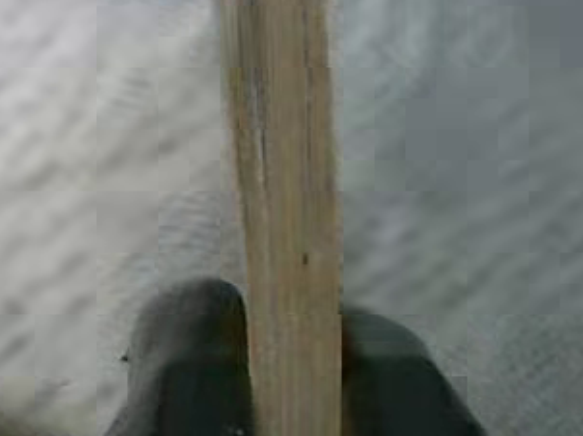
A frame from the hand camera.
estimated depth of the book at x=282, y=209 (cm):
7.0
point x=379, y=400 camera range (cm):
6.8
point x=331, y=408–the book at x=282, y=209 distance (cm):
1.8
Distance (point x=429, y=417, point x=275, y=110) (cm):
3.1
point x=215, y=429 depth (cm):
6.4
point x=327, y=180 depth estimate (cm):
7.2
